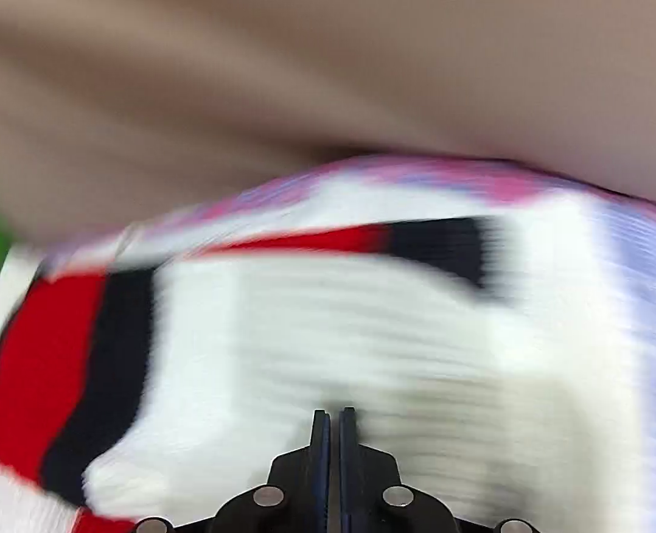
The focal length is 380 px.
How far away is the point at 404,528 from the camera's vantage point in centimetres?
5.9

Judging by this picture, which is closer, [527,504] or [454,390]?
[527,504]

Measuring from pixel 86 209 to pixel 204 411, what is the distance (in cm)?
34.2

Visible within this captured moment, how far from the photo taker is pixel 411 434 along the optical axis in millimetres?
127

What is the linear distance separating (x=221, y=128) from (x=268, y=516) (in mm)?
261

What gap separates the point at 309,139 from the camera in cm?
25.2

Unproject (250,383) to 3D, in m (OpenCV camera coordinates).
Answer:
(-0.036, 0.053, 0.162)

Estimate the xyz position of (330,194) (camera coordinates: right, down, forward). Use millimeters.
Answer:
(2, -47, 241)

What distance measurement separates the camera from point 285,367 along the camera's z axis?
162 millimetres

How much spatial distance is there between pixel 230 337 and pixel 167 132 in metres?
0.203

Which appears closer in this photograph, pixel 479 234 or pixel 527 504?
pixel 527 504

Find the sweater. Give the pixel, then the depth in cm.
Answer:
(339,335), 16.5 cm

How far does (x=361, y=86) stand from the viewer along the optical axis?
7.82 inches

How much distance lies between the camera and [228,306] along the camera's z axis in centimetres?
19.4

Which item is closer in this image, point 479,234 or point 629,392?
point 629,392

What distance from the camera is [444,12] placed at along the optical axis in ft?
0.473

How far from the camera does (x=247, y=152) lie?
0.940ft

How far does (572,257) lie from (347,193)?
5.58 inches
